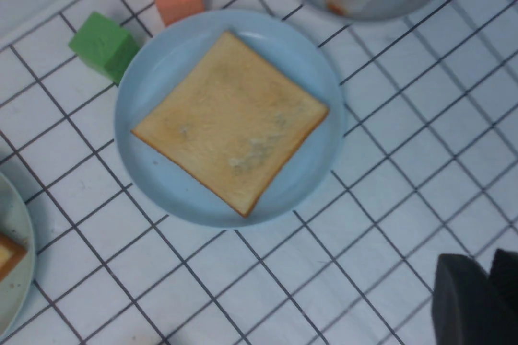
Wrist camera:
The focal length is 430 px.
To fit around the toast slice at (233,121), the fingers should spread 10.8 cm.
